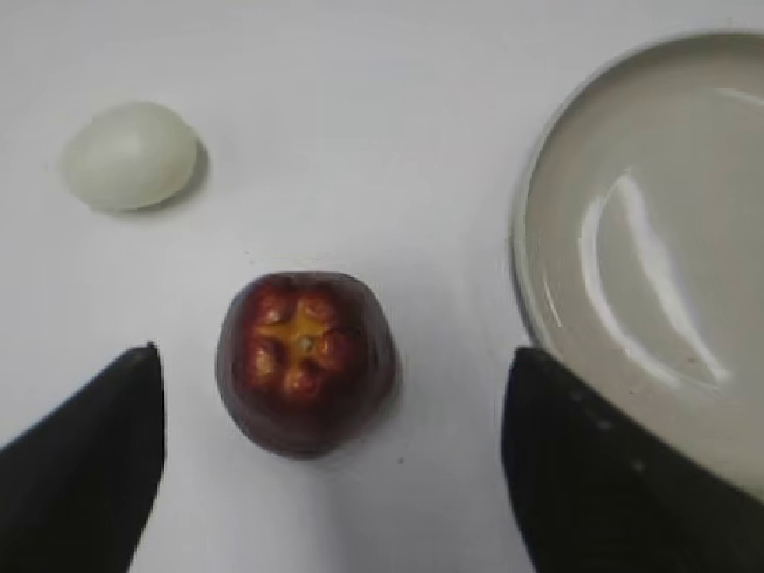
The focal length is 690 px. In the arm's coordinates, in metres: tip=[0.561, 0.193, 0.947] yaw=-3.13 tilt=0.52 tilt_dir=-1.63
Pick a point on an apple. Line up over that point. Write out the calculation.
Apple: at (305, 352)
Going straight down, the gripper lands at: (309, 361)
Gap right in the picture ≈ -0.001 m
Gap up in the picture ≈ 0.002 m
Picture right, in the arm's axes = (cos(yaw), sin(yaw)) = (cos(-3.13), sin(-3.13)) = (-1.000, -0.012)
Picture up, in the arm's axes = (-sin(yaw), cos(yaw)) = (0.012, -1.000)
Move = gap right × picture right + gap up × picture up = -0.001 × (-1.000, -0.012) + 0.002 × (0.012, -1.000) = (0.001, -0.002) m
Goal = tip + move = (0.561, 0.193) + (0.001, -0.002) = (0.562, 0.191) m
Distance to move = √(0.001² + (-0.002)²) = 0.002 m
Lined up to begin with (within 0.02 m)? 0.002 < 0.02, so yes
